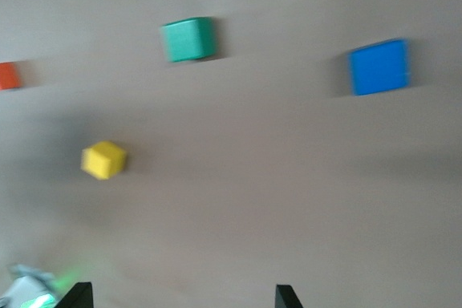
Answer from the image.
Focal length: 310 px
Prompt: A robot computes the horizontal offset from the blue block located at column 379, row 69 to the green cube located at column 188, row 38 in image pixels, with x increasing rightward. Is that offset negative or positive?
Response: Negative

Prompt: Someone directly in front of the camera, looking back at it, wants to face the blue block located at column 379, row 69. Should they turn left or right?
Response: Left

